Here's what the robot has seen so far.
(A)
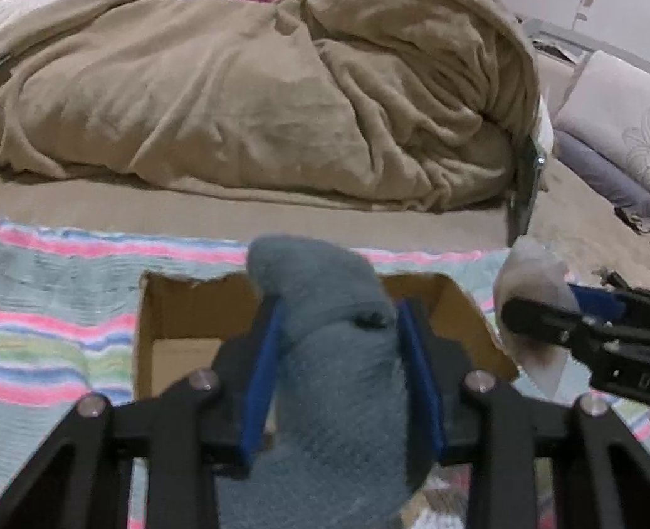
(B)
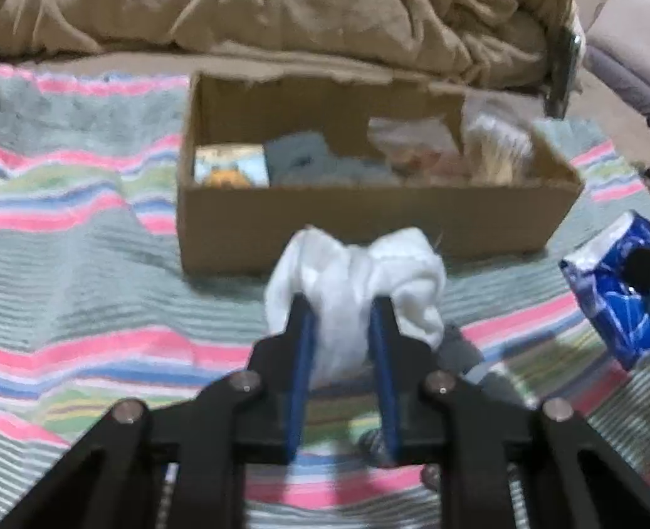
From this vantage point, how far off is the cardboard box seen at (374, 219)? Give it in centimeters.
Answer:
~19.3cm.
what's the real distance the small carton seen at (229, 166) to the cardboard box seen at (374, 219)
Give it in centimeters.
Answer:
~9.4cm.
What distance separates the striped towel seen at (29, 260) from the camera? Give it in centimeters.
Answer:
~19.7cm.
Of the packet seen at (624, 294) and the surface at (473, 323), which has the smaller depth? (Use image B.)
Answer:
The packet seen at (624, 294).
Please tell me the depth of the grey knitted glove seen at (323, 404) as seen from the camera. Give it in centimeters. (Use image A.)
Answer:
~10.1cm.
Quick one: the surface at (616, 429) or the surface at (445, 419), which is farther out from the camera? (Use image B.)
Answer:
The surface at (616, 429).
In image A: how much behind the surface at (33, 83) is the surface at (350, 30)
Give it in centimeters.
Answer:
~18.2cm.
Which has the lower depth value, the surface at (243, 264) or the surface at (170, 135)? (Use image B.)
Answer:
The surface at (243, 264).
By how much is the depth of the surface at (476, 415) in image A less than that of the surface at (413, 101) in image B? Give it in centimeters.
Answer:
20.2cm.
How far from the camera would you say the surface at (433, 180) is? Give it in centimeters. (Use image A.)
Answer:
~59.6cm.
